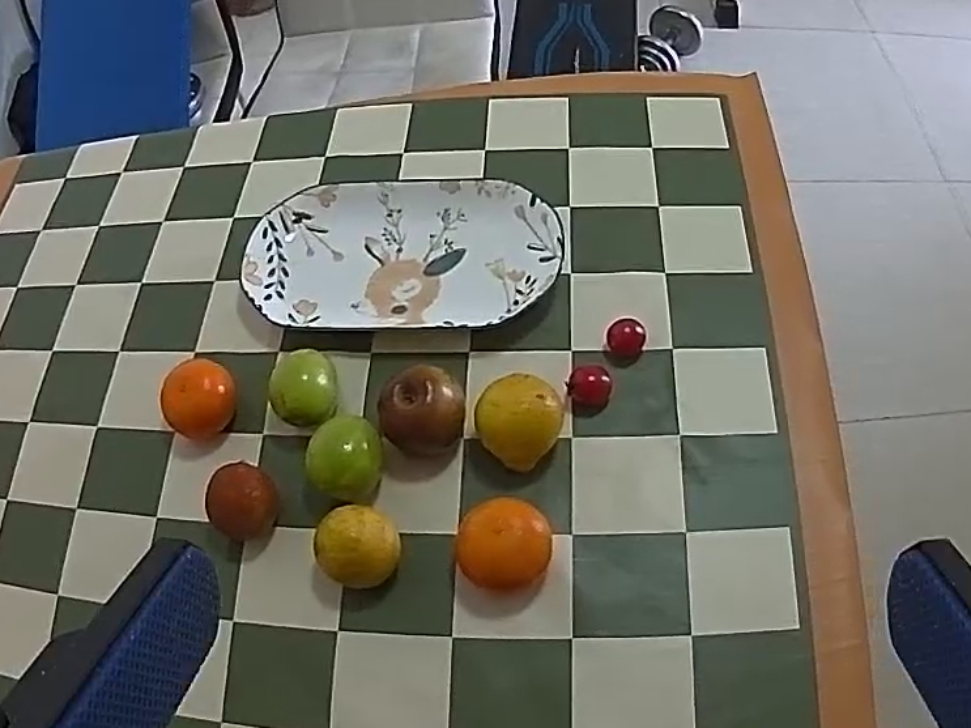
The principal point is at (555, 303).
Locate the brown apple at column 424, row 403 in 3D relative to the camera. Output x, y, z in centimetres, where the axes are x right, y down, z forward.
(-8.9, 6.2, 55.5)

